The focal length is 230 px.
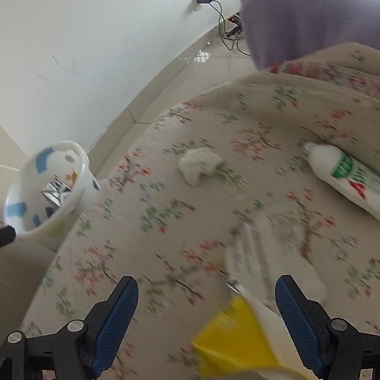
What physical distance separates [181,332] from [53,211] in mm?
422

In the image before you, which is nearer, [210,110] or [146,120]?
[210,110]

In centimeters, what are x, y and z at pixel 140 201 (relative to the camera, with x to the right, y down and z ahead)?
(-5.3, 1.1, 24.3)

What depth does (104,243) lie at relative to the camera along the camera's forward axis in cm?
22.4

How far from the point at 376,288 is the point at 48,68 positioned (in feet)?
2.530

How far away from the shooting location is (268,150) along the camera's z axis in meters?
0.245

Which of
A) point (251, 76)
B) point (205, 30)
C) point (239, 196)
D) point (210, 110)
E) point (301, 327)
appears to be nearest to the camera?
point (301, 327)

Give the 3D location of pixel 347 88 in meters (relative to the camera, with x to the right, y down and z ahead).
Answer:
(0.139, -0.099, 0.161)

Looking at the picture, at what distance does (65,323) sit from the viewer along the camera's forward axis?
184 mm

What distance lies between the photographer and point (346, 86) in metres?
0.162

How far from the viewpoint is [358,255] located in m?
0.163

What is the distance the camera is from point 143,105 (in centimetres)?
88.8

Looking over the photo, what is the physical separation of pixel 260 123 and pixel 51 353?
0.284 metres

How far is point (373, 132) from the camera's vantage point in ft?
0.510

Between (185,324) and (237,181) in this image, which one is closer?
(185,324)

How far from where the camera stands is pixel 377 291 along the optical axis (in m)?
0.140

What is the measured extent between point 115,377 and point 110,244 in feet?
0.432
